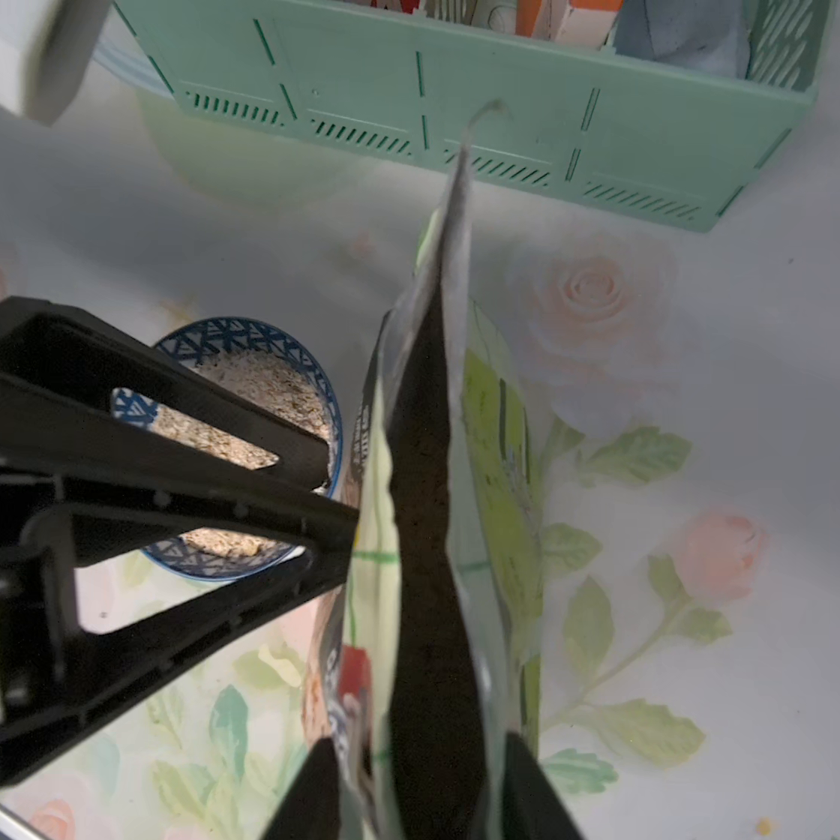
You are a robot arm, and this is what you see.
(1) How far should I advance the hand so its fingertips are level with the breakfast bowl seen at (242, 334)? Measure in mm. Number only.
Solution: 195
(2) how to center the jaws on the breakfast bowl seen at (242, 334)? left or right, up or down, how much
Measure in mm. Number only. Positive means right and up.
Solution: (-85, +29)
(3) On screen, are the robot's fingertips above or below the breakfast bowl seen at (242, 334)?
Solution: below
